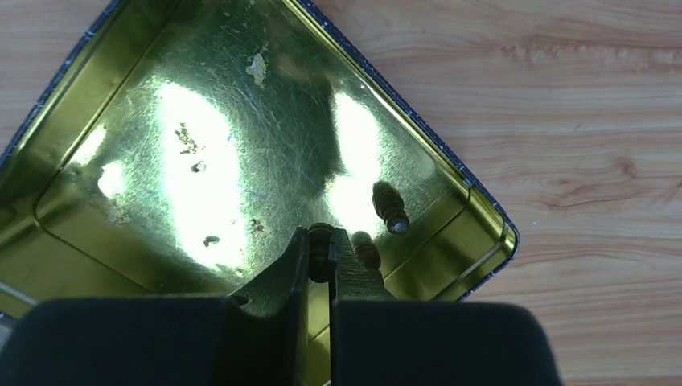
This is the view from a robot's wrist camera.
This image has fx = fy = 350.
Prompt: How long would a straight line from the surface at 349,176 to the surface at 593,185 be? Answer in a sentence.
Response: The surface at 593,185 lies at a distance from the surface at 349,176 of about 14.3 centimetres.

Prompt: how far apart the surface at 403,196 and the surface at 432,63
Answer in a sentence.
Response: The segment joining the surface at 403,196 and the surface at 432,63 has a length of 6.8 centimetres.

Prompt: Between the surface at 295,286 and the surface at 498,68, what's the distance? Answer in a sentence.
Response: The distance of the surface at 295,286 from the surface at 498,68 is about 14.8 centimetres.

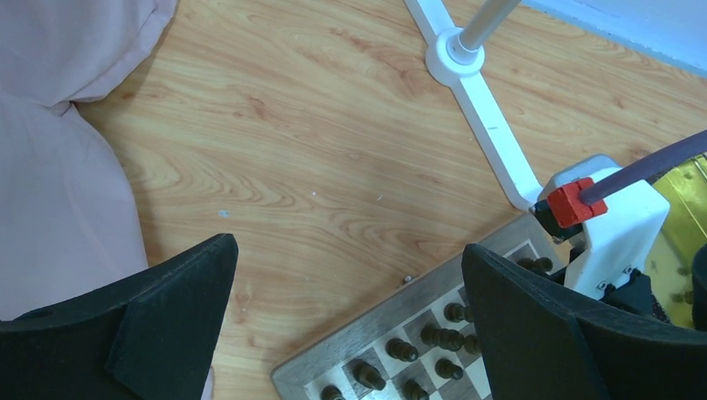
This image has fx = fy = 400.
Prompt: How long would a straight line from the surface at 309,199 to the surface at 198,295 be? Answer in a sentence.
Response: The surface at 198,295 lies at a distance from the surface at 309,199 of about 25.4 centimetres.

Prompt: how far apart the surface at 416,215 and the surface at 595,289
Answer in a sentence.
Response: The segment joining the surface at 416,215 and the surface at 595,289 has a length of 18.7 centimetres.

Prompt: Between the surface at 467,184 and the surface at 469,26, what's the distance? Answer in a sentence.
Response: The distance of the surface at 467,184 from the surface at 469,26 is about 15.5 centimetres.

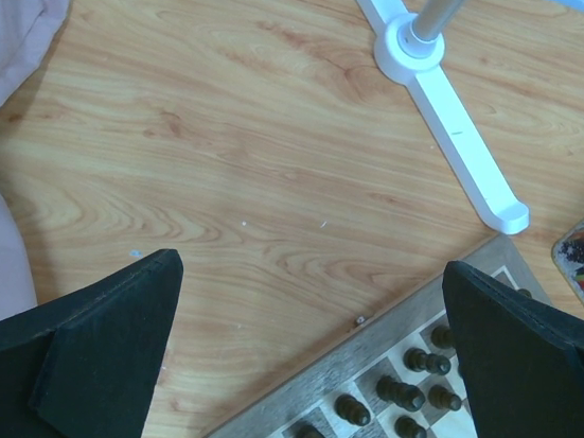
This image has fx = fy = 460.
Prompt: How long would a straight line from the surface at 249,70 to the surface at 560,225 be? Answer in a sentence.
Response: The surface at 560,225 lies at a distance from the surface at 249,70 of about 31.7 centimetres.

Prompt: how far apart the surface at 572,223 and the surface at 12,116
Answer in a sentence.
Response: The segment joining the surface at 572,223 and the surface at 12,116 has a length of 48.5 centimetres.

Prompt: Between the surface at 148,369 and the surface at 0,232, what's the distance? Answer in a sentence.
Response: The distance of the surface at 148,369 from the surface at 0,232 is about 22.3 centimetres.

